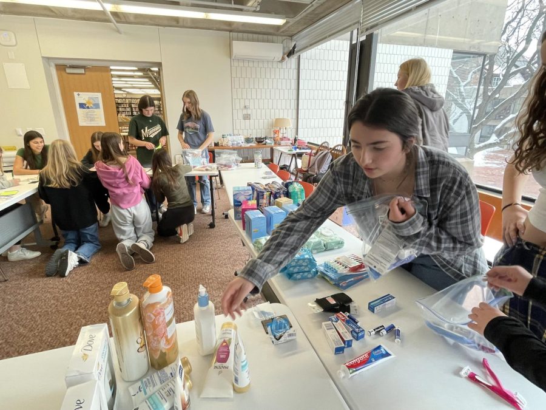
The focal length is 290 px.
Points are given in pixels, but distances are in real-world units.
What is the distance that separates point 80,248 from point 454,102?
4200mm

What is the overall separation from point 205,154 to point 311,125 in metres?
3.91

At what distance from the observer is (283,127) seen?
6.38 metres

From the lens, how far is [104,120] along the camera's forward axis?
5.78 meters

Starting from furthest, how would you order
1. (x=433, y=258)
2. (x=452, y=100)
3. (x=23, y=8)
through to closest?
(x=23, y=8), (x=452, y=100), (x=433, y=258)

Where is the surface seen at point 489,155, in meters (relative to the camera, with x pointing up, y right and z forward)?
(0.50, 2.19, 2.90)

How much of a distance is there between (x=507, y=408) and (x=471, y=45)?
3.45 m

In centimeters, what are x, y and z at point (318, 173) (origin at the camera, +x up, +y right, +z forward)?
(47, 68, 425)

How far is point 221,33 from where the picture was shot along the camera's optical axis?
580 centimetres

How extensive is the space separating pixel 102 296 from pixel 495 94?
3919 millimetres

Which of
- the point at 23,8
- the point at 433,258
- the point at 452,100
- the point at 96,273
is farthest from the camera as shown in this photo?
the point at 23,8

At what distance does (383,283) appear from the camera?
1.16m

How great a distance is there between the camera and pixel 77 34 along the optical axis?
5133mm

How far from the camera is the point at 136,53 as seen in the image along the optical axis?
546 centimetres

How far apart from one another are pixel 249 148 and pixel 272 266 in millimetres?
5649

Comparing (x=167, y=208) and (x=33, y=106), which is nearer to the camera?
(x=167, y=208)

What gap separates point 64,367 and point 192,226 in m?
2.68

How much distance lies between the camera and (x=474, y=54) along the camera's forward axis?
292 cm

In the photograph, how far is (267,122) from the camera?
21.7ft

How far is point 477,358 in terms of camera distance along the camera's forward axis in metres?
0.81

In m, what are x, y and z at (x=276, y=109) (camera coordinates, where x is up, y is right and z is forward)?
(2.19, 0.09, 6.59)

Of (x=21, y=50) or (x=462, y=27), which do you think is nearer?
(x=462, y=27)

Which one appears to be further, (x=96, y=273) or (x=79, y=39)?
(x=79, y=39)
